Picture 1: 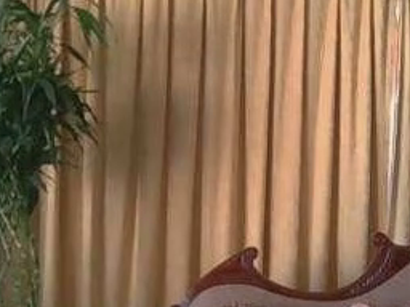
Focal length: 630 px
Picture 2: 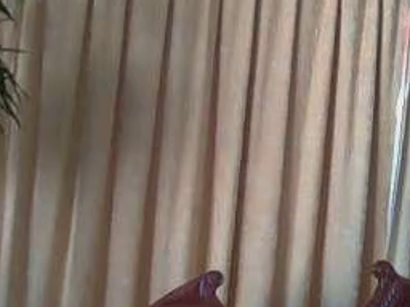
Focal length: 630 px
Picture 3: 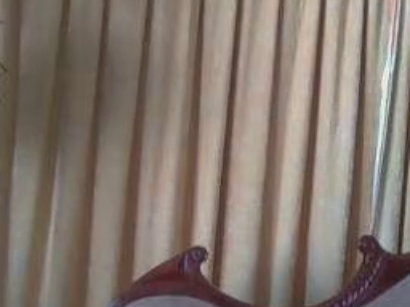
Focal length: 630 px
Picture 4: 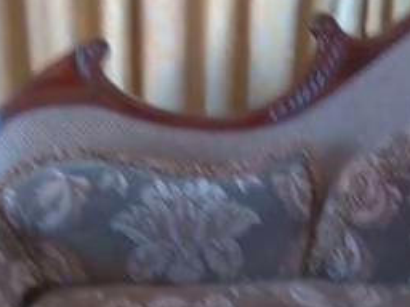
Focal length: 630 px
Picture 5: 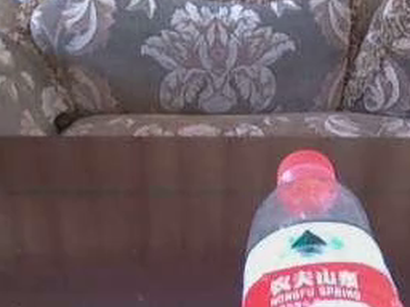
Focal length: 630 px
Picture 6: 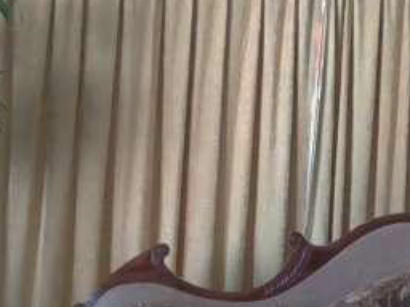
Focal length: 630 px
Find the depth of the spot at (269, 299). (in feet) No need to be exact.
8ft

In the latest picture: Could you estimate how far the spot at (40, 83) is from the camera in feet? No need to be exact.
10ft

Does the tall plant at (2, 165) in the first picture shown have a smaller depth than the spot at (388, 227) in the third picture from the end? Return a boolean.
false

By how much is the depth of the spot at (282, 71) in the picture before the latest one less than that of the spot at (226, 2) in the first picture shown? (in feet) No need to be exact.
7ft

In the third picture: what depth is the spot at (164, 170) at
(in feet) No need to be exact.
9ft

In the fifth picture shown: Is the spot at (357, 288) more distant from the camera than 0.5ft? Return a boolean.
true

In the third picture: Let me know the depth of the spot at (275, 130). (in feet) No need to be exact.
9ft

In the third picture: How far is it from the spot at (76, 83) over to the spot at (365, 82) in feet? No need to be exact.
4ft

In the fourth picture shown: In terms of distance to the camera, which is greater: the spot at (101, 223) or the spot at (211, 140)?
the spot at (211, 140)

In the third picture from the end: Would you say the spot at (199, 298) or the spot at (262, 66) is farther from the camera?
the spot at (262, 66)

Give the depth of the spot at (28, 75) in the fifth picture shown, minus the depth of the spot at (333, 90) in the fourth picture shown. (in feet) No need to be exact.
-1ft

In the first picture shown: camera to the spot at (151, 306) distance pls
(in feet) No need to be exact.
11ft

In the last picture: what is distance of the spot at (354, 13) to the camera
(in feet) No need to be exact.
11ft

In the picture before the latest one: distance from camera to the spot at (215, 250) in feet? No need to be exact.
1ft

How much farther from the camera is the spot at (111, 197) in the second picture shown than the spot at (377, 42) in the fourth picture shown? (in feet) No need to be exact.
3ft

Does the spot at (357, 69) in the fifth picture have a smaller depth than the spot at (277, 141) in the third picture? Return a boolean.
true

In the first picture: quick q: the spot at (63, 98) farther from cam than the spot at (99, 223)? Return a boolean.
false

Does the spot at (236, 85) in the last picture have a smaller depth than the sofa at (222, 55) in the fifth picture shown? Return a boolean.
false

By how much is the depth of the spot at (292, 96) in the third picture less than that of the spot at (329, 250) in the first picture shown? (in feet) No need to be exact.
2ft

